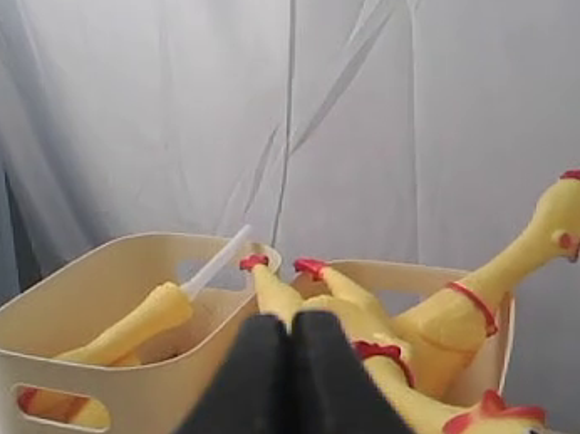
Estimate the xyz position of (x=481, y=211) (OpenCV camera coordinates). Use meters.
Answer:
(0.191, -0.005, 0.825)

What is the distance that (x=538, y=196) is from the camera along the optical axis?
796mm

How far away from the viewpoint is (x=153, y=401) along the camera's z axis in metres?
0.565

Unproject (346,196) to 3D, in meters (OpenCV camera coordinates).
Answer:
(0.060, -0.022, 0.886)

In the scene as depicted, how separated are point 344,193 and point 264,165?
0.324 ft

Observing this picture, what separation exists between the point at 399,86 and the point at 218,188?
257mm

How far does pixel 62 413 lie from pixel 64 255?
596mm

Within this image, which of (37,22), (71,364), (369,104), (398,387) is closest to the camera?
(398,387)

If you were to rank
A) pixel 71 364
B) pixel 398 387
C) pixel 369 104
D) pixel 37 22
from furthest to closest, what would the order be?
1. pixel 37 22
2. pixel 369 104
3. pixel 71 364
4. pixel 398 387

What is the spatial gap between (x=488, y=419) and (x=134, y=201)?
70.2cm

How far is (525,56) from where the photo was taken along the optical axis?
29.79 inches

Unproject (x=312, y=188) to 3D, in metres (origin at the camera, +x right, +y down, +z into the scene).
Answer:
(0.025, -0.031, 0.900)

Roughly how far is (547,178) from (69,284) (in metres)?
0.452

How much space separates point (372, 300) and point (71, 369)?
0.692ft

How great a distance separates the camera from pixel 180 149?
962mm

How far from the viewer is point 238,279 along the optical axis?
0.786 metres

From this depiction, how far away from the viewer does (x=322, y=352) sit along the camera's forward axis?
0.336 ft

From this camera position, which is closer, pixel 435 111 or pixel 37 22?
pixel 435 111

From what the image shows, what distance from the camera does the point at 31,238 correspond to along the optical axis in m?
1.260

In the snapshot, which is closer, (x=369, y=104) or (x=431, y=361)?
(x=431, y=361)

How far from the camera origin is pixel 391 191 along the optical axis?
861 millimetres

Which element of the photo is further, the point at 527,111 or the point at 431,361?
the point at 527,111

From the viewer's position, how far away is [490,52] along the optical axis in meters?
0.769
